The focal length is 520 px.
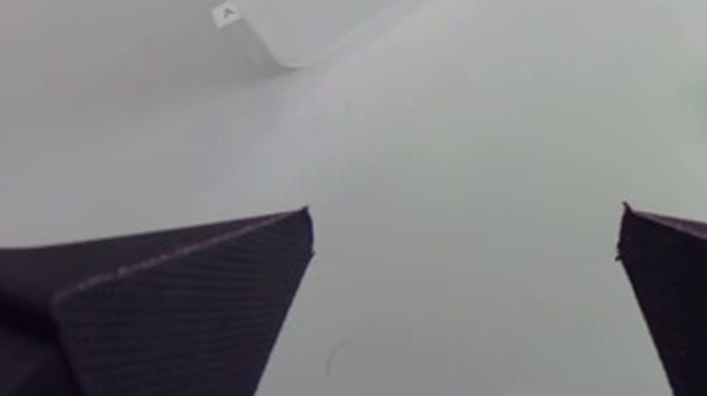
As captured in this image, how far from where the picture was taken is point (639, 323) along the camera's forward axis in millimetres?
205

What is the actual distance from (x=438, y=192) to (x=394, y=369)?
0.08 meters

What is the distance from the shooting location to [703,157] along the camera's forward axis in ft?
0.71

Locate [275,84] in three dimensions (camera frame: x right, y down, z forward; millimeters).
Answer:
(-41, -57, 262)

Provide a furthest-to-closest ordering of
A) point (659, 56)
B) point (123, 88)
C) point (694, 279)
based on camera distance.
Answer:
point (123, 88)
point (659, 56)
point (694, 279)

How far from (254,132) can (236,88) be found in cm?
2.8

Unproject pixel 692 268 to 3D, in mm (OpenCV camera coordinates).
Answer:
(56, 15, 76)

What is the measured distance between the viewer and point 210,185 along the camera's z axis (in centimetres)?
25.4

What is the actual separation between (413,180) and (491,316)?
7.1 centimetres

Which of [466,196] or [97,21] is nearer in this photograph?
[466,196]

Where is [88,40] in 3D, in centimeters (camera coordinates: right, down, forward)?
(-17.3, -8.8, 29.2)

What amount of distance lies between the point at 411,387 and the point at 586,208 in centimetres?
11.3

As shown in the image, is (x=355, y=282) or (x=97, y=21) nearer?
(x=355, y=282)

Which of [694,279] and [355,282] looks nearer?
[694,279]

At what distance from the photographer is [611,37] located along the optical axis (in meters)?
0.24

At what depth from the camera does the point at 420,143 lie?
9.52 inches

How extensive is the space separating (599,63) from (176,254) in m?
0.23

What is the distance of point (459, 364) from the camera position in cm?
21.5

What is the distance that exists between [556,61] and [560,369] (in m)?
0.15

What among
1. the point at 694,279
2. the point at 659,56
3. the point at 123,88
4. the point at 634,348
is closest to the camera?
the point at 694,279

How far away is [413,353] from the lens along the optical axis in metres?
0.22

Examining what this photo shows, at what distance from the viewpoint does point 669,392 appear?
0.19 meters

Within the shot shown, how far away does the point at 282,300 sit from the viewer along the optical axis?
0.351ft
